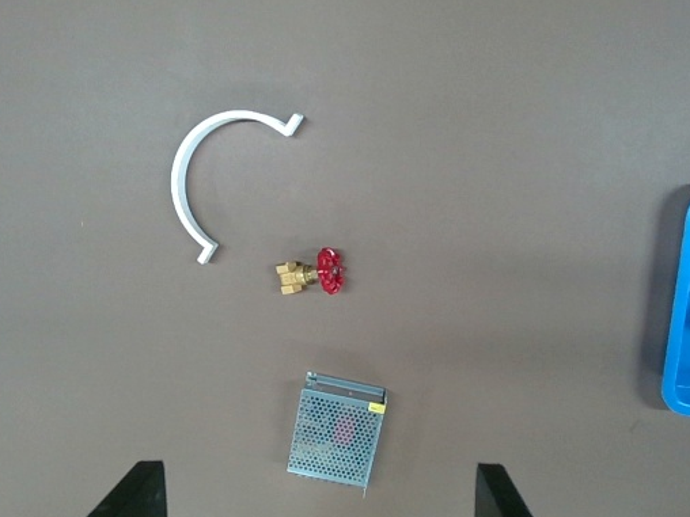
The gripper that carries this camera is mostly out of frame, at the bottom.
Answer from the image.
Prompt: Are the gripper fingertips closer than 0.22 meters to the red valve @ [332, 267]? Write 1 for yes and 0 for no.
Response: 0

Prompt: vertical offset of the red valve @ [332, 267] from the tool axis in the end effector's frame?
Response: up 0.054 meters

